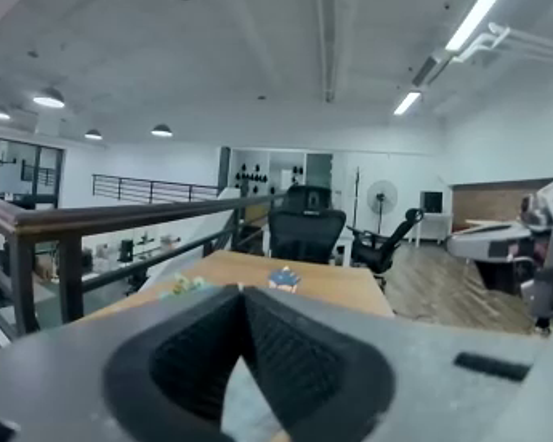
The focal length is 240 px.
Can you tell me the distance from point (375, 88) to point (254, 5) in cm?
330.1

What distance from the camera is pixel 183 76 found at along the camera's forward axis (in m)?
4.034

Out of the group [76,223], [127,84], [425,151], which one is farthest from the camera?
[425,151]

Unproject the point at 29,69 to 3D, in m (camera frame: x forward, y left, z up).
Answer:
(2.534, 4.649, 2.626)

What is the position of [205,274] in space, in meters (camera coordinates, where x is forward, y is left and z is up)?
(0.989, 0.287, -0.230)

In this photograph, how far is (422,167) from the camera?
5.151 meters

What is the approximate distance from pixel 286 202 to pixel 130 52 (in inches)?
157.34

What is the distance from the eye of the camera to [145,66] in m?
3.525

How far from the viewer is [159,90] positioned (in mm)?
4537

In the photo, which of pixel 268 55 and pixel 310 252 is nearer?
pixel 310 252

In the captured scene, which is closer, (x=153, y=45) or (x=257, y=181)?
(x=153, y=45)

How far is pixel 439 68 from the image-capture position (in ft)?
8.531

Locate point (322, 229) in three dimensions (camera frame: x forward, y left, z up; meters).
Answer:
(1.609, -0.304, -0.061)

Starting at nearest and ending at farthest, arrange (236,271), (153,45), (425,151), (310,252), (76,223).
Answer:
(76,223)
(236,271)
(310,252)
(153,45)
(425,151)

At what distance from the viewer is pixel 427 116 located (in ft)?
16.698

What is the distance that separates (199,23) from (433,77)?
3.579m

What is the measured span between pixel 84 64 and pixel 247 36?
3.254 meters

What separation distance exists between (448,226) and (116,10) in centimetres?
753.6

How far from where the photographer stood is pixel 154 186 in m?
5.434

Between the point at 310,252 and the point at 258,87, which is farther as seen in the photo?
the point at 258,87

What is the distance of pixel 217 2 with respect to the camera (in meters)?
2.165

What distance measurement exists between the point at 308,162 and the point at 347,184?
1005 mm

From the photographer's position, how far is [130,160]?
17.467 ft
